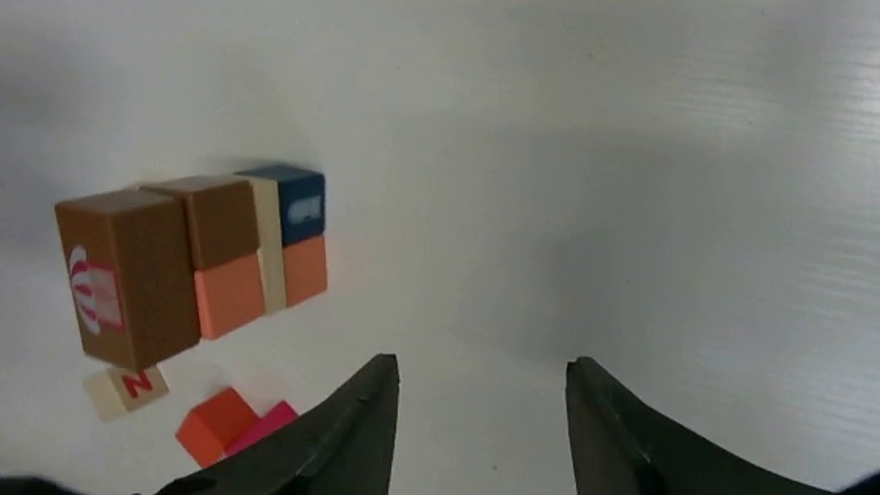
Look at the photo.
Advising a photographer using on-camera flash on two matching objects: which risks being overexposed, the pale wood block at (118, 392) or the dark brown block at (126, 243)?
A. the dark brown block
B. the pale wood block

A

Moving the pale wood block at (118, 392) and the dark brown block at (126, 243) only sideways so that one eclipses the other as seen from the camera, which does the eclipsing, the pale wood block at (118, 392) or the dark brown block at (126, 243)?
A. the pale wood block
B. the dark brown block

B

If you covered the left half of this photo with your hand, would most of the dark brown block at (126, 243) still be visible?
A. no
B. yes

A

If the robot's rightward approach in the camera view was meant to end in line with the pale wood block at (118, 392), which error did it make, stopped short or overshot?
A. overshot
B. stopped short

A

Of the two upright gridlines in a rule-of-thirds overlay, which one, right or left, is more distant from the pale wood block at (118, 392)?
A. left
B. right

B

